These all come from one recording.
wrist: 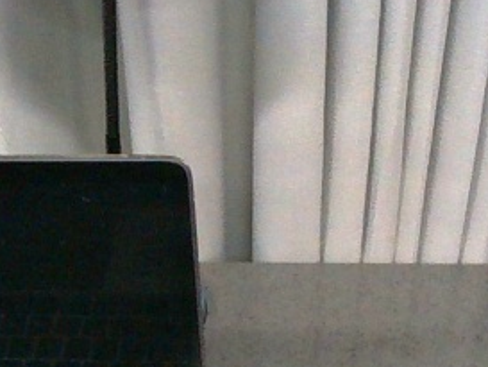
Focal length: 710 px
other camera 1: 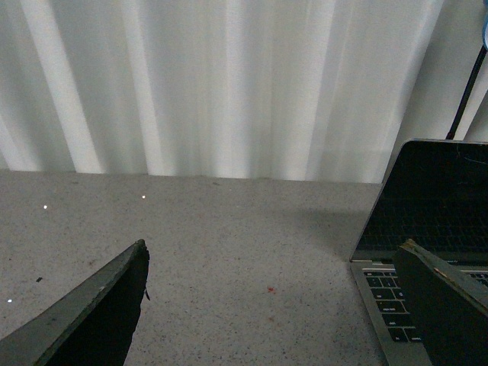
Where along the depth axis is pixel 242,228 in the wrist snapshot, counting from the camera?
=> The distance from the camera to pixel 242,228 in the wrist snapshot is 65.7 centimeters.
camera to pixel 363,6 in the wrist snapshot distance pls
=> The z-distance from the camera to pixel 363,6 in the wrist snapshot is 52.1 centimeters.
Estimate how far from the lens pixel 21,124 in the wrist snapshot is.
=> From the look of it, pixel 21,124 in the wrist snapshot is 59.6 centimeters from the camera.
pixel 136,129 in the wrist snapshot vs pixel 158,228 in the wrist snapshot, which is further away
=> Of pixel 136,129 in the wrist snapshot and pixel 158,228 in the wrist snapshot, the one sitting further away is pixel 136,129 in the wrist snapshot.
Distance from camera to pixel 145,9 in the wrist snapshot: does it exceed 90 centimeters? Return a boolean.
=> False
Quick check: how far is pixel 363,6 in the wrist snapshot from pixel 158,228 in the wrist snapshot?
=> The vector from pixel 363,6 in the wrist snapshot to pixel 158,228 in the wrist snapshot has a length of 27.1 centimeters.
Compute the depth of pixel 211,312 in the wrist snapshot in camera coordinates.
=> The camera sees pixel 211,312 in the wrist snapshot at a depth of 56.9 centimeters.
